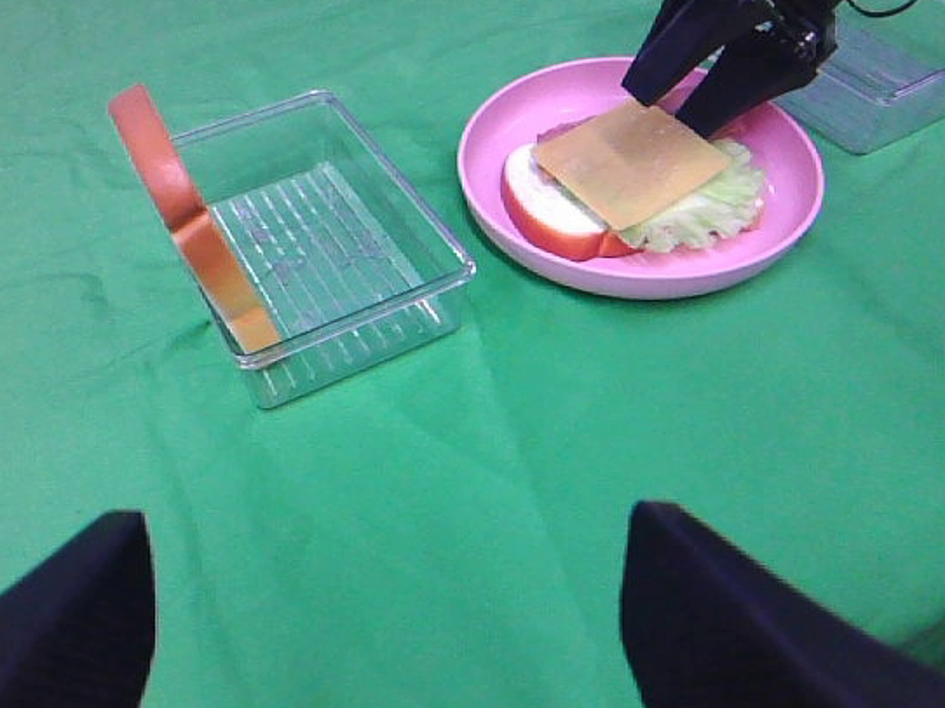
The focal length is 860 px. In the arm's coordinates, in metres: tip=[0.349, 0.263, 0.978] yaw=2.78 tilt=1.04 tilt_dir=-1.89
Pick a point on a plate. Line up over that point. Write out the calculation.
Plate: at (649, 285)
Going straight down, the gripper lands: below the image
Offset right in the image ≈ 0.132 m
Offset up in the image ≈ 0.261 m
Image right, in the arm's axes = (cos(yaw), sin(yaw)) = (cos(2.78), sin(2.78)) = (-0.935, 0.354)
Image up, in the arm's axes = (-sin(yaw), cos(yaw)) = (-0.354, -0.935)
Move = offset right × image right + offset up × image up = 0.132 × (-0.935, 0.354) + 0.261 × (-0.354, -0.935) = (-0.216, -0.197) m
Goal = tip + move = (0.349, 0.263) + (-0.216, -0.197) = (0.133, 0.066) m
Distance to move = √((-0.216)² + (-0.197)²) = 0.292 m
Lined up before moving (within 0.02 m)? 0.292 ≥ 0.02, so no
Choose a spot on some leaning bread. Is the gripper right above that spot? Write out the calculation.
Leaning bread: at (187, 222)
Going straight down, the gripper lands: below the image
Offset right in the image ≈ -0.094 m
Offset up in the image ≈ 0.229 m
Image right, in the arm's axes = (cos(yaw), sin(yaw)) = (cos(2.78), sin(2.78)) = (-0.935, 0.354)
Image up, in the arm's axes = (-sin(yaw), cos(yaw)) = (-0.354, -0.935)
Move = offset right × image right + offset up × image up = -0.094 × (-0.935, 0.354) + 0.229 × (-0.354, -0.935) = (0.007, -0.247) m
Goal = tip + move = (0.349, 0.263) + (0.007, -0.247) = (0.356, 0.016) m
Distance to move = √(0.007² + (-0.247)²) = 0.247 m
Lined up (within 0.02 m)? 0.247 ≥ 0.02, so no
